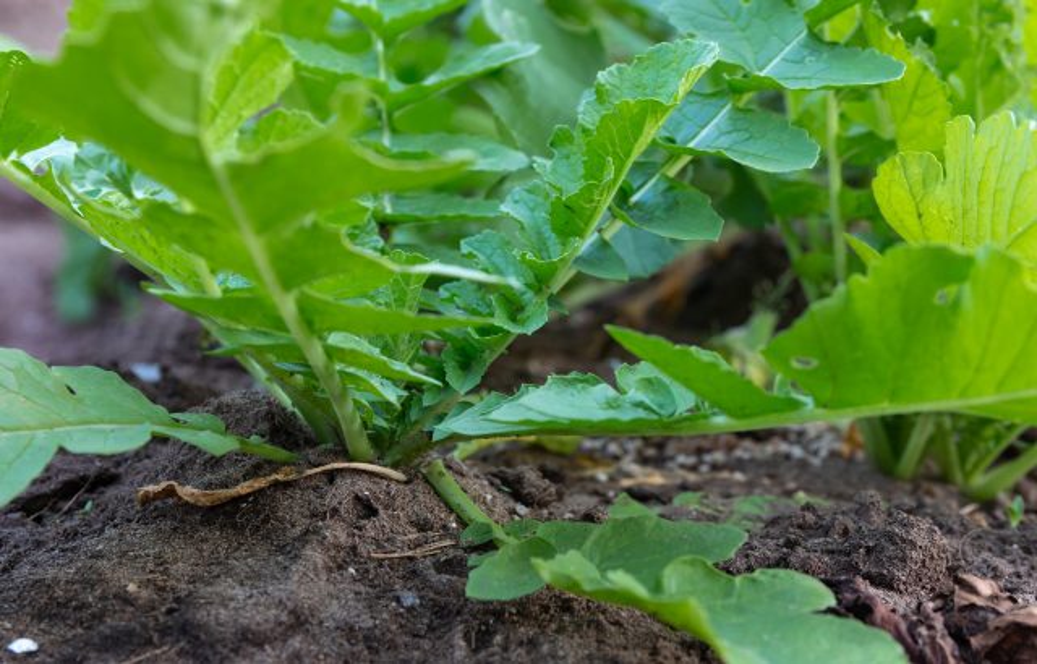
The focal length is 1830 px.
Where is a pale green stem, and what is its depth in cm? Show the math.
Location: (297, 326)
Edge pixels: (206, 154), (371, 459)
Apparent span = sqrt((371 - 206)^2 + (459 - 154)^2) = 347 px
Real span: about 11.0 cm
Distance from the camera = focal length * real span / apparent span = 1830 * 11.0 / 347 = 58.0 cm
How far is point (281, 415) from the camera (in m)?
0.68
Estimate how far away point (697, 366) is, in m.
0.56
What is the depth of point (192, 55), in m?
0.48
